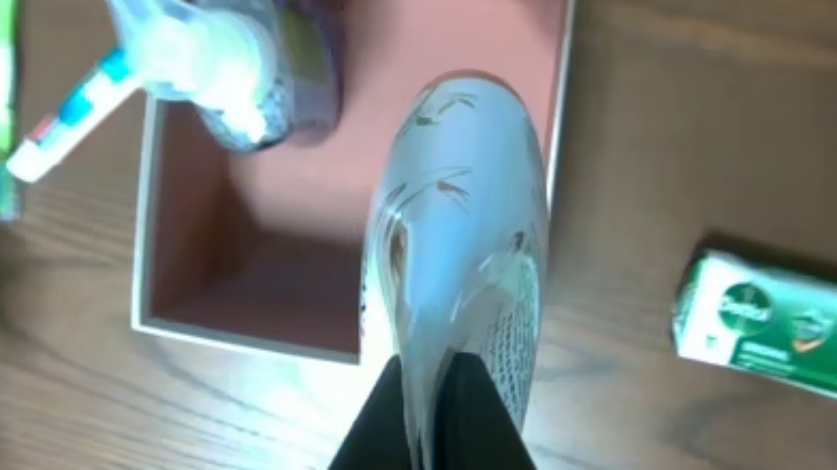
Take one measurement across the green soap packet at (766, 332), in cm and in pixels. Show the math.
Physical span: about 5.6 cm
Opposite edges: (755, 373), (784, 270)
Apparent span = sqrt((784 - 755)^2 + (373 - 270)^2) = 107 px
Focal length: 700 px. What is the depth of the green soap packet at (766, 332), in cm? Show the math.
Depth = focal length * physical span / apparent span = 700 * 5.6 / 107 = 36.6 cm
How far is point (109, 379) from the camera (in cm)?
43.9
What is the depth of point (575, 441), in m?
0.40
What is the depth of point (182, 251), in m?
0.38
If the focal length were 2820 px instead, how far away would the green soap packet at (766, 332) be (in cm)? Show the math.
Depth = focal length * physical span / apparent span = 2820 * 5.6 / 107 = 147.6 cm
